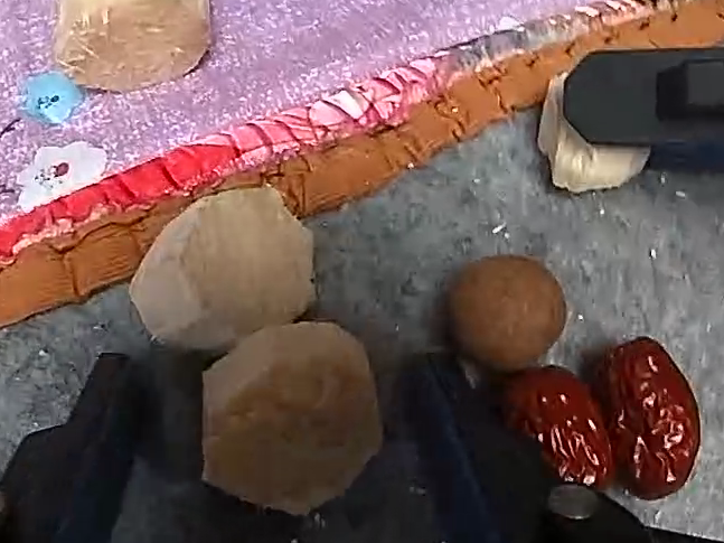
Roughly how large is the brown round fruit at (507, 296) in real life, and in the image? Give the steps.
Real span: about 2.1 cm
Opposite edges: (507, 255), (507, 371)
Span in pixels = 371 - 255 = 116 px
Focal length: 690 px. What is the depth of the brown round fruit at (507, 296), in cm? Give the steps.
Distance = focal length * real span / span in pixels = 690 * 2.1 / 116 = 12.5 cm
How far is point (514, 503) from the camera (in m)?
0.08
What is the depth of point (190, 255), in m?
0.11
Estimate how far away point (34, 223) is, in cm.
14.1
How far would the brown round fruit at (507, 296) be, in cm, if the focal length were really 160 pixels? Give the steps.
Distance = focal length * real span / span in pixels = 160 * 2.1 / 116 = 2.9 cm
